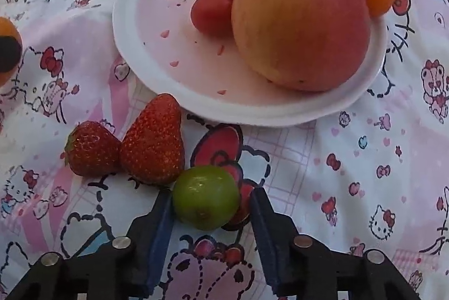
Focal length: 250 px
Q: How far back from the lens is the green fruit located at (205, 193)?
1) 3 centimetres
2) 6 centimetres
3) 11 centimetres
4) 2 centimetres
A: 3
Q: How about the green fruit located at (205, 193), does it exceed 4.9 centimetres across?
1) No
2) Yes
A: 1
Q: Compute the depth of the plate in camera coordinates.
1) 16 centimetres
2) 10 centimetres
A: 1
